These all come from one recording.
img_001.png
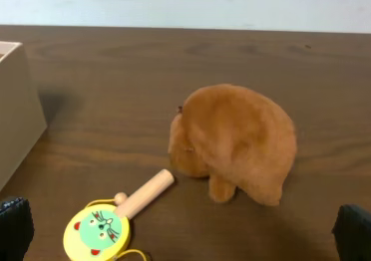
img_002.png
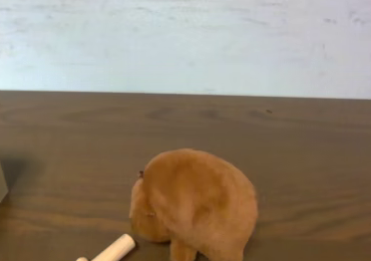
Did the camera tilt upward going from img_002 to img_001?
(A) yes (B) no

B

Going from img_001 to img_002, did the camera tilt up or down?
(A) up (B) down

A

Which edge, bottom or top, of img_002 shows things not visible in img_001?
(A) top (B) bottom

A

